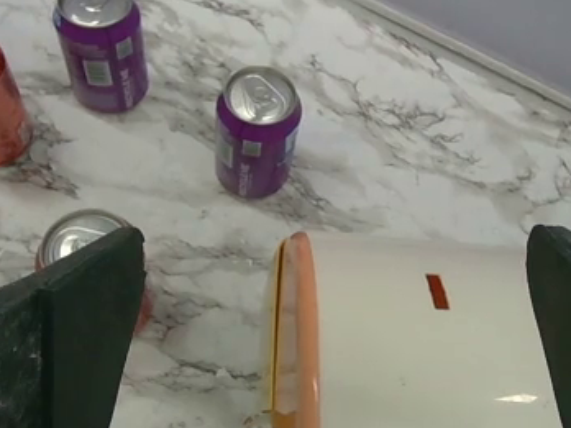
Query: What depth would a depth sensor at the camera report for the point at x=146, y=68 (millimeters)?
Result: about 621mm
Query: Let me know the depth of the point at x=512, y=302. Answer in millimeters.
Result: about 284mm
Query: I need to know which is nearer the camera, the point at x=51, y=323 or the point at x=475, y=209.
Result: the point at x=51, y=323
Query: Of the point at x=320, y=92 and the point at x=378, y=256, which is a longer way from the camera?
Result: the point at x=320, y=92
Query: If you measured straight from the point at x=320, y=92 to the point at x=51, y=323 with a ruler, what would you get (millimeters)?
Result: about 545mm
Query: Quick one: depth of the point at x=404, y=168 (millimeters)?
Result: about 603mm
